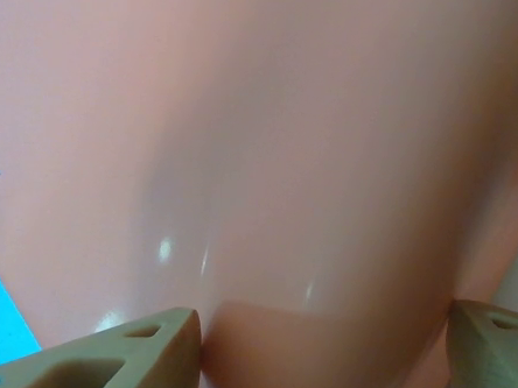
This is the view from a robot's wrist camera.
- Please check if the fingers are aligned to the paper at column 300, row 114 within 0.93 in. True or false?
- False.
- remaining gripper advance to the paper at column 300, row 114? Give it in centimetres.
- 0.8 cm more.
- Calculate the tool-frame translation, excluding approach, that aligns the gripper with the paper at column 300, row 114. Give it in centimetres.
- It's 0.4 cm to the left and 4.3 cm up.
